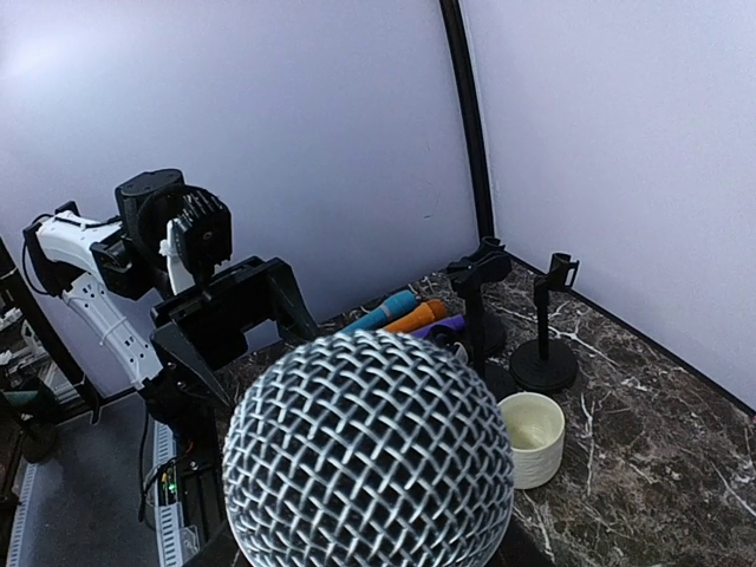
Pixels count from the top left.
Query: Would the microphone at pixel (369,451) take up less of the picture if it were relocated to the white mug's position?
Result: yes
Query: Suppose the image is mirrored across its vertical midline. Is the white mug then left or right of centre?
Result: left
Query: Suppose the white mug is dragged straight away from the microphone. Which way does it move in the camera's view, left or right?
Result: right
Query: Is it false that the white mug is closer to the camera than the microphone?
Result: yes
